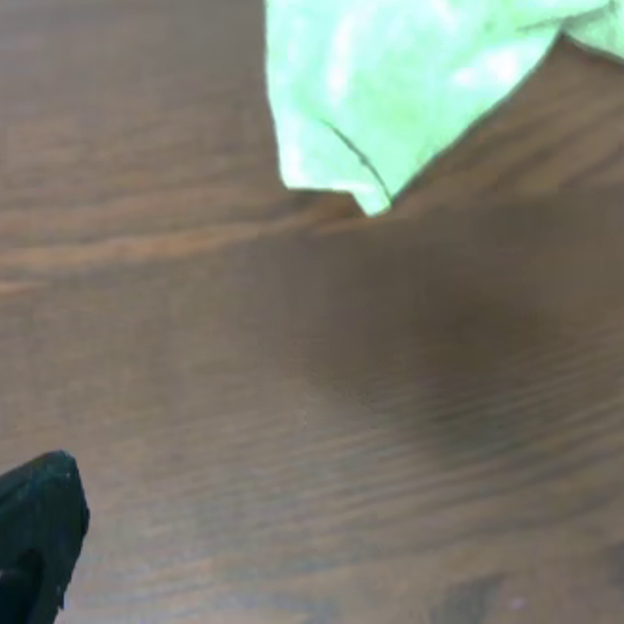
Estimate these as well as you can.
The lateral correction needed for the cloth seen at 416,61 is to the right.
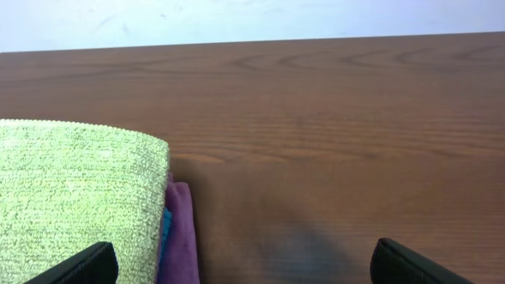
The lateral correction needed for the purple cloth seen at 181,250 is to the left.
